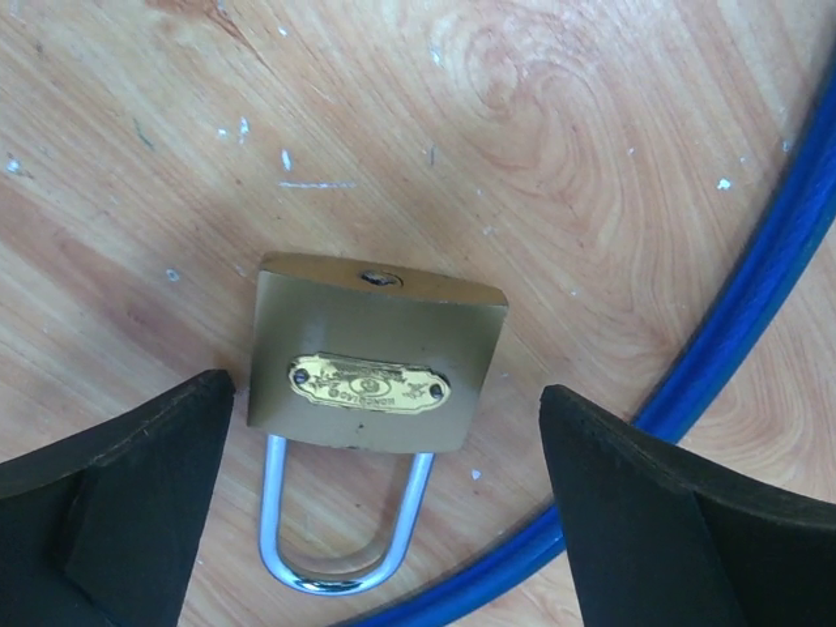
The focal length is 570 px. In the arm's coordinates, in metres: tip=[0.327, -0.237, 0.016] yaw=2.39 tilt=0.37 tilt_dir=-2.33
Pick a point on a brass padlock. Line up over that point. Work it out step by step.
Brass padlock: pixel (375, 332)
Spot straight below the gripper: (384, 389)
Offset right in the image ~ -0.003 m
Offset up in the image ~ 0.025 m
Image right, in the arm's axes = (cos(yaw), sin(yaw)) = (cos(2.39), sin(2.39)) = (-0.731, 0.683)
Image up, in the arm's axes = (-sin(yaw), cos(yaw)) = (-0.683, -0.731)
Move = offset right * image right + offset up * image up = -0.003 * (-0.731, 0.683) + 0.025 * (-0.683, -0.731) = (-0.015, -0.020) m
Goal = tip + move = (0.327, -0.237) + (-0.015, -0.020) = (0.312, -0.257) m
Distance to move = sqrt((-0.015)**2 + (-0.020)**2) = 0.025 m
Lined up before moving (within 0.02 m)? 0.025 >= 0.02, so no
